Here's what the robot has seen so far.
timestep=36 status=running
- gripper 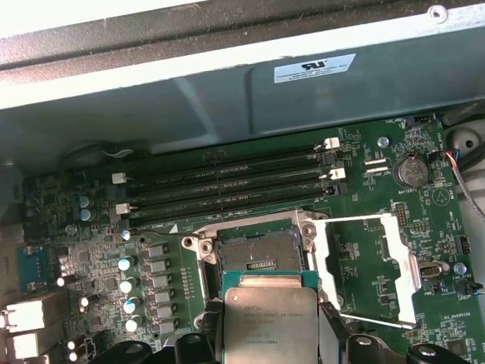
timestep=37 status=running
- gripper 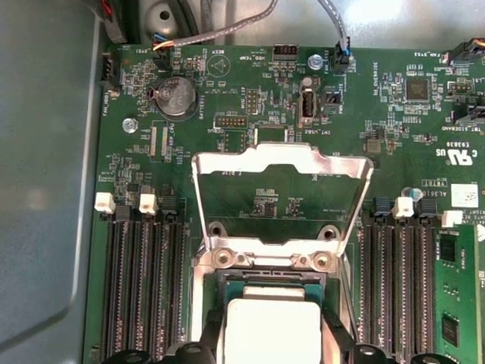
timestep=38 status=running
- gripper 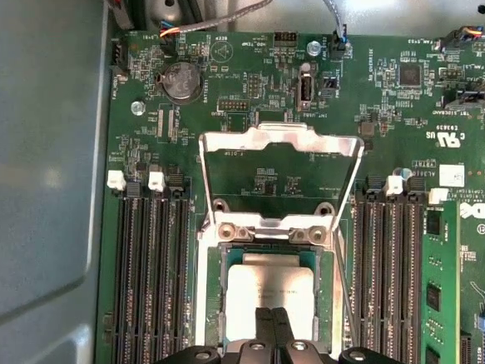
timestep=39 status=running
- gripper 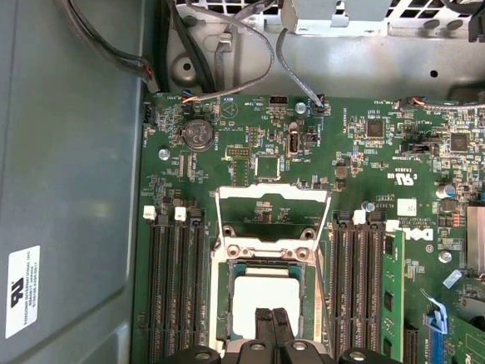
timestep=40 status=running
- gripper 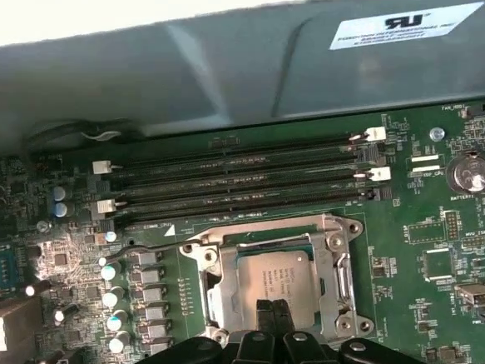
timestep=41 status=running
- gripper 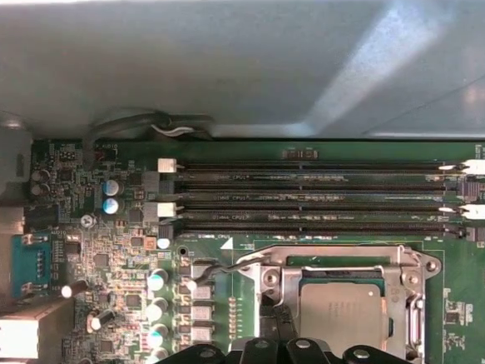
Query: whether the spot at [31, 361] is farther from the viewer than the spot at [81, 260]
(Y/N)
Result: N
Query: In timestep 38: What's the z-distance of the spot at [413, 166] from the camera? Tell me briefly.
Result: Looks like 172 mm.
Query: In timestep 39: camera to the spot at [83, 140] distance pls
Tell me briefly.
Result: It's about 162 mm away.
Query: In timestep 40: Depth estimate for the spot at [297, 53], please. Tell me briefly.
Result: It's 86 mm away.
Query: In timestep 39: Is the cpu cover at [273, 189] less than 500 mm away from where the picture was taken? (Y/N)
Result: Y
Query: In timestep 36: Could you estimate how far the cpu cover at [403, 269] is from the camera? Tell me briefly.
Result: Maybe 170 mm.
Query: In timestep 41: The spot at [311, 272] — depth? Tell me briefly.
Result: About 163 mm from the camera.
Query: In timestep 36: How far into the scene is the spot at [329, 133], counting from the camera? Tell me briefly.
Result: The camera is 230 mm from the spot at [329, 133].
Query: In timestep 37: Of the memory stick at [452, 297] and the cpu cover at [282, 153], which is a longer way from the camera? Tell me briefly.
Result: The memory stick is further.
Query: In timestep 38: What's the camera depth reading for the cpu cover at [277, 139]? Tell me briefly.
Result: That's 120 mm.
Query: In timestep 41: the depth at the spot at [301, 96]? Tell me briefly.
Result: It's 101 mm away.
